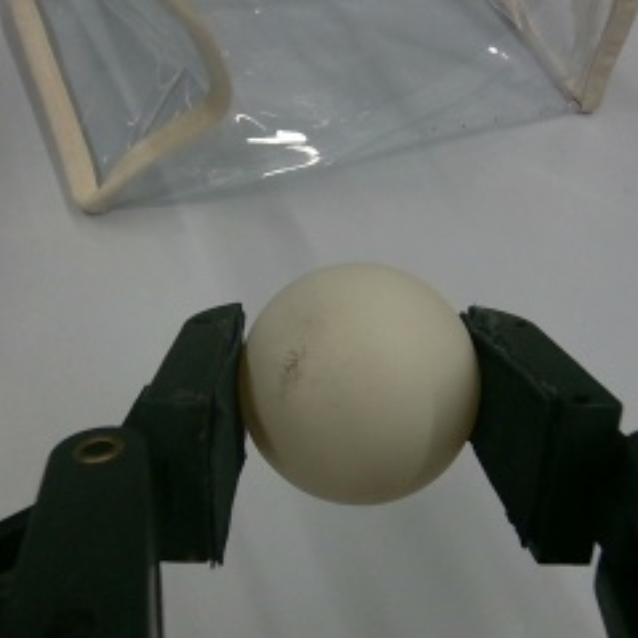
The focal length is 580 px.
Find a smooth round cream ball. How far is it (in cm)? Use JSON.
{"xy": [357, 376], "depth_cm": 6.8}
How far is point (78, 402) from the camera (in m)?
0.183
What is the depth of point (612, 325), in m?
0.225
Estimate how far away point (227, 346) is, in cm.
8.2
